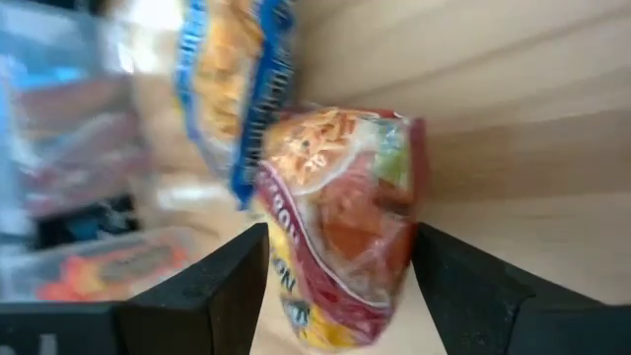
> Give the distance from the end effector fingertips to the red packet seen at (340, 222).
0.9 centimetres
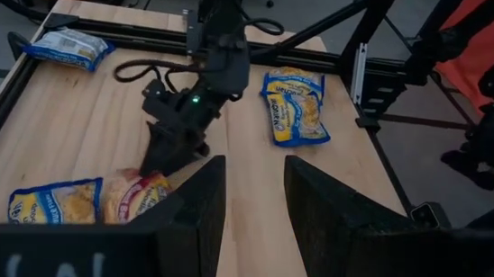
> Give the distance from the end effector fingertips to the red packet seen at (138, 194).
33.5 centimetres
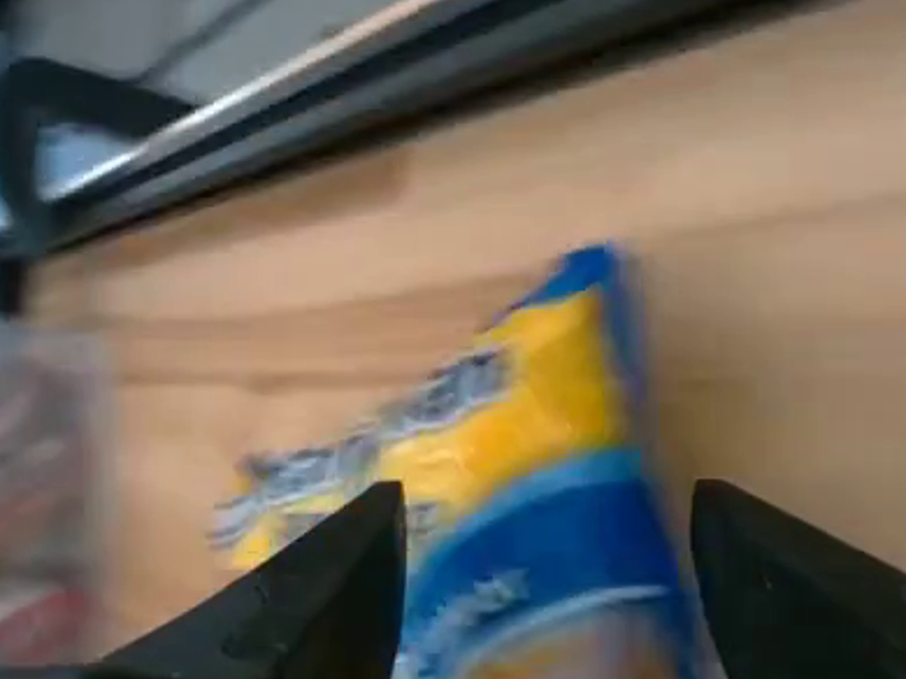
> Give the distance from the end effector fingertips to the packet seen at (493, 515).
1.3 centimetres
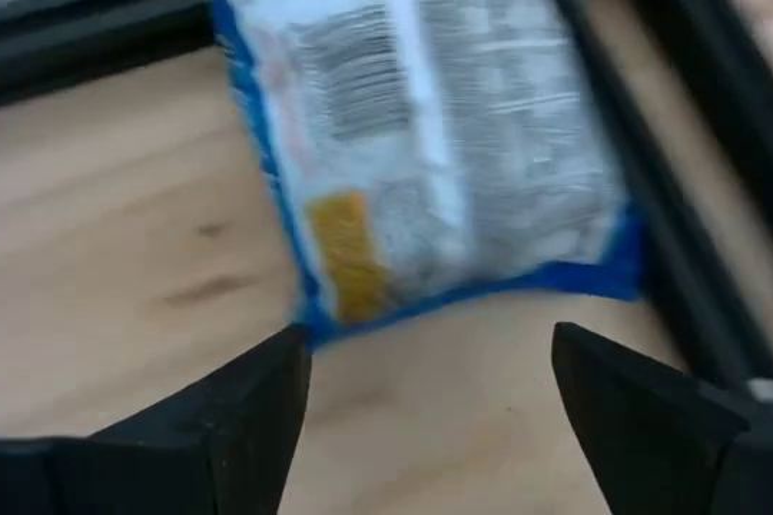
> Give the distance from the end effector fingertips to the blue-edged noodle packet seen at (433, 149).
5.2 centimetres
